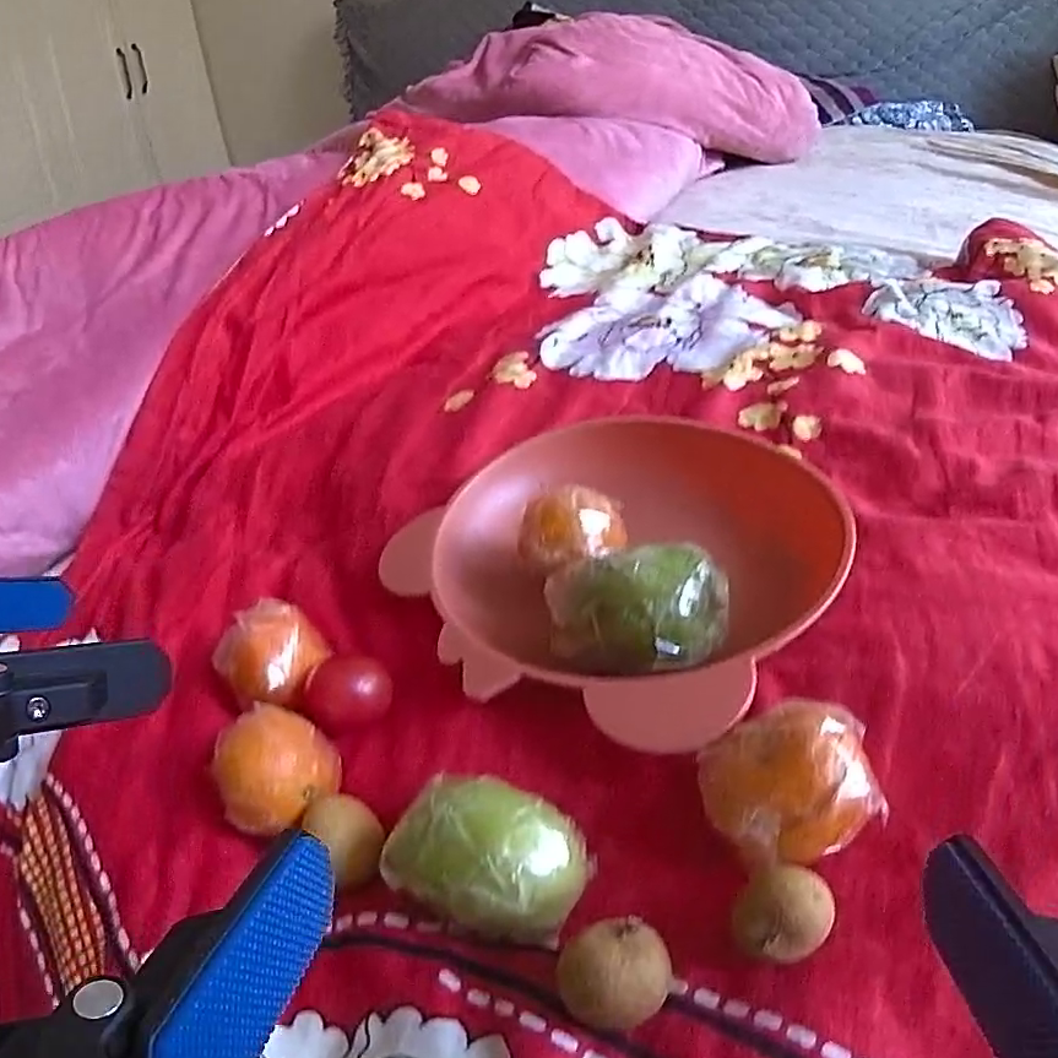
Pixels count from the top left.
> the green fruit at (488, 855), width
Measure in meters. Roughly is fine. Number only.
0.05
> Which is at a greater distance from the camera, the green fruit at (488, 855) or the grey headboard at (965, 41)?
grey headboard
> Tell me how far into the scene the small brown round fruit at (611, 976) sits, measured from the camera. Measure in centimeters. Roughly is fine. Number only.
15
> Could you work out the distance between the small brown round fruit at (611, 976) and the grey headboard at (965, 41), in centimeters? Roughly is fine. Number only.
216
